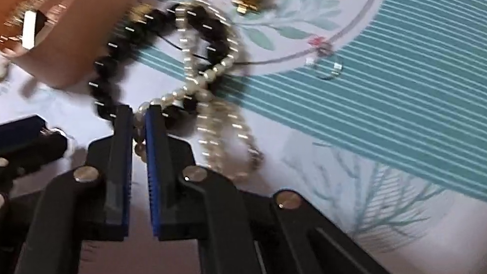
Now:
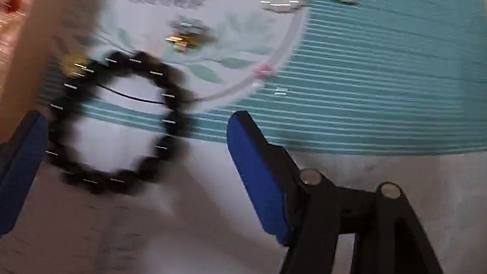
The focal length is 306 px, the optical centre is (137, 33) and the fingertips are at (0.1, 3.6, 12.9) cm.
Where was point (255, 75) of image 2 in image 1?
[311, 48]
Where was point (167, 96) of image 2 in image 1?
[210, 49]
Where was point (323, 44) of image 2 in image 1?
[394, 29]
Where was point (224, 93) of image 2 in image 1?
[273, 61]
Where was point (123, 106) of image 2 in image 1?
[173, 56]
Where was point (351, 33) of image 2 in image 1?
[429, 22]
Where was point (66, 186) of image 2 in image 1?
[96, 118]
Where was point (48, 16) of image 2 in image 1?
out of view
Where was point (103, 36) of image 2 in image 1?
out of view
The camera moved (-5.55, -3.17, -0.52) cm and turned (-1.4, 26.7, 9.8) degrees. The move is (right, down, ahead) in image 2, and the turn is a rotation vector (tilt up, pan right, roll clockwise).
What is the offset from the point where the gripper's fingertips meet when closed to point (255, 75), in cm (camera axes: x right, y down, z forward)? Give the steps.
In image 1: (311, 48)
Lens distortion: too large to triangulate
Estimated depth ≈ 17.9 cm
Right of the camera ≈ 7.3 cm
Down from the camera ≈ 2.6 cm
Offset = (right, down, depth) − fingertips = (7.3, 2.6, 17.9) − (0.1, 3.6, 12.9) = (7.2, -1.0, 5.0) cm
Between the fingers? no
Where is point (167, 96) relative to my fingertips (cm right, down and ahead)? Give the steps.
In image 1: (210, 49)
Lens distortion: small
With the camera's turn undone = (210, 49) rotated by (1.4, -26.7, -9.8) degrees = (66, 41)
Parallax in x = 66 − 167 = -101 px
Pixels from centre = 66 − 137 = -71 px
Depth = (focal length × move right − pixels from centre × move ahead) ÷ parallax = (306 × (-5.55) − (-71) × (-0.52)) ÷ (-101) = (-1698.3 − 36.92) ÷ (-101) = -1735.22 ÷ (-101) = 17.2 cm
Right of the camera = (x − centre x) × depth ÷ focal length = (167 − 137) × 17.2 ÷ 306 = 1.7 cm
Down from the camera = (y − centre y) × depth ÷ focal length = (96 − 33) × 17.2 ÷ 306 = 3.5 cm
Offset = (right, down, depth) − fingertips = (1.7, 3.5, 17.2) − (0.1, 3.6, 12.9) = (1.6, -0.1, 4.3) cm
Between the fingers? no
